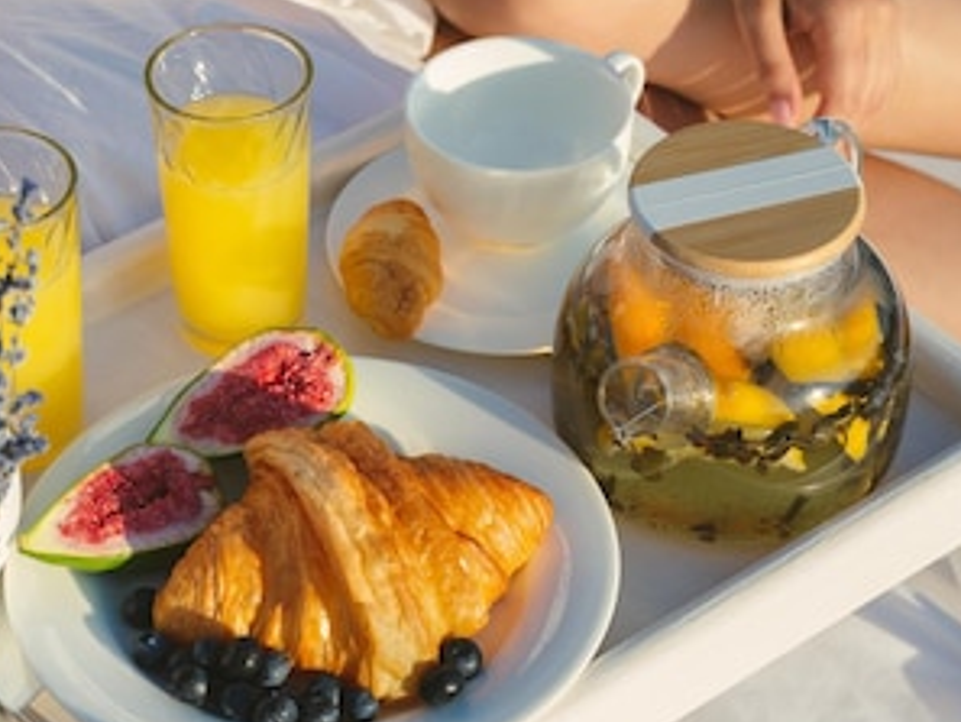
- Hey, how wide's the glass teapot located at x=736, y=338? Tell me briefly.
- Something like 0.15 m.
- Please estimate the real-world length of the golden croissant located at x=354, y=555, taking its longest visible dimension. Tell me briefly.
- I'd say 0.16 m.
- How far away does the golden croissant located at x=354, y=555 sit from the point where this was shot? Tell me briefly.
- I'd estimate 1.35 m.
